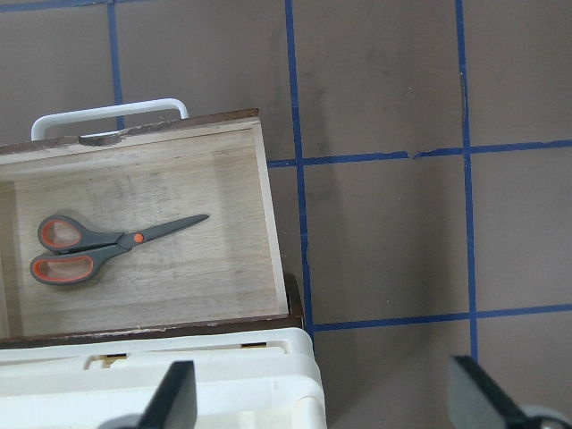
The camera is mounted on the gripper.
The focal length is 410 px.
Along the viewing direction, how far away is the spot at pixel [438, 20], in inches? 23 in.
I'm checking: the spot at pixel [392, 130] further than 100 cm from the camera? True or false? False.
